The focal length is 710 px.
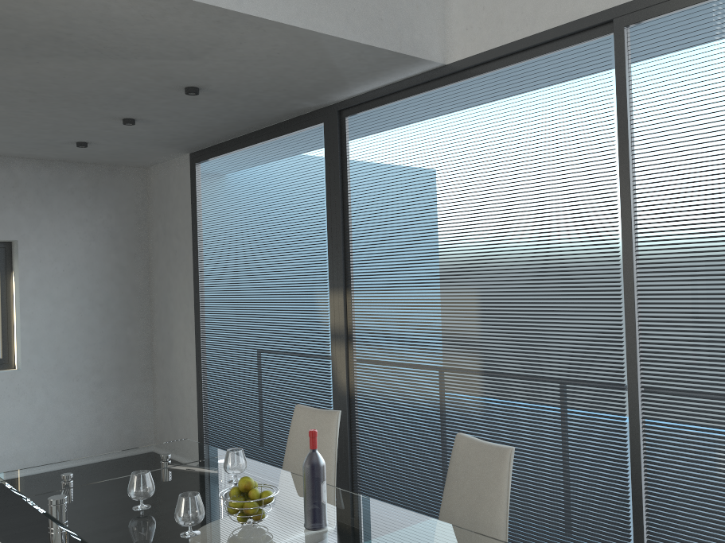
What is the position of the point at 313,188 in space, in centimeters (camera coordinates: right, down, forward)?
(-33, -55, 471)

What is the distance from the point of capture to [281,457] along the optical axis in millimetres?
5050

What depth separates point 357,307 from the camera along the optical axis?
441 centimetres

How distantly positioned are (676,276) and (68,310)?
5.16 m

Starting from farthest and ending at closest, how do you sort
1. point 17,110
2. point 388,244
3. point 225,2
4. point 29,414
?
1. point 29,414
2. point 17,110
3. point 388,244
4. point 225,2

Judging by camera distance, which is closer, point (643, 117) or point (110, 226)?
point (643, 117)

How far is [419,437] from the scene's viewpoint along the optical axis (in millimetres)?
3969

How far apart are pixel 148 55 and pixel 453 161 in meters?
1.64

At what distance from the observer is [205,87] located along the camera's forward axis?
4.05m

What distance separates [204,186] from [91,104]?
5.29 feet

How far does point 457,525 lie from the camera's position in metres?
2.56

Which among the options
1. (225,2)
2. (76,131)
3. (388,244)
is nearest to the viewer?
(225,2)

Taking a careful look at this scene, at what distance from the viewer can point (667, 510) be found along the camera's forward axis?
2.88 meters

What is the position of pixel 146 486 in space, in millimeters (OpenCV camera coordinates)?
(-800, 797, 2622)

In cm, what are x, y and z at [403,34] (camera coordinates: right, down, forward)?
(21, -120, 357)

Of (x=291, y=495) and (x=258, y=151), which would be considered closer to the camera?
(x=291, y=495)

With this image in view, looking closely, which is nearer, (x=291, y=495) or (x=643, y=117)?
(x=291, y=495)

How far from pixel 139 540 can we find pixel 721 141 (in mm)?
2539

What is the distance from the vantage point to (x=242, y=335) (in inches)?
214

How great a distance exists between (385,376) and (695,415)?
1.85 metres

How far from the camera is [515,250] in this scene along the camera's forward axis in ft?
11.3

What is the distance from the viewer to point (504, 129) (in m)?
3.51

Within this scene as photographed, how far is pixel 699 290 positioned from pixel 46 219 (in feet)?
17.5
